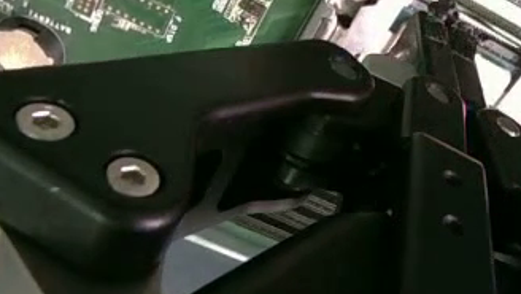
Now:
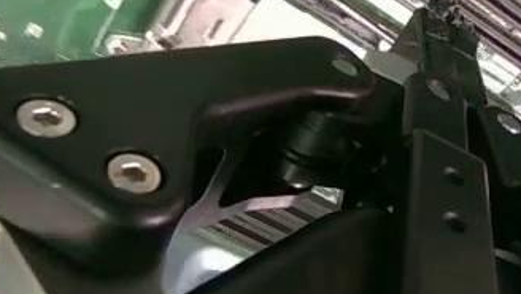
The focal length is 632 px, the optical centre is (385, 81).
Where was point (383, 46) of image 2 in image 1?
out of view
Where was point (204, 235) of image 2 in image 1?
hidden
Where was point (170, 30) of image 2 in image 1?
hidden
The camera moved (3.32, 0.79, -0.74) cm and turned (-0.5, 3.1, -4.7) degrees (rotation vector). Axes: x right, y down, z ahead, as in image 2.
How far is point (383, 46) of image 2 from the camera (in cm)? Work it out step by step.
Match in image 1: out of view, so can't triangulate
Depth by eye ≈ 19.9 cm
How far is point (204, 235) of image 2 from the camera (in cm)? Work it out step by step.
Match in image 1: hidden, so can't triangulate
Depth by eye ≈ 25.2 cm
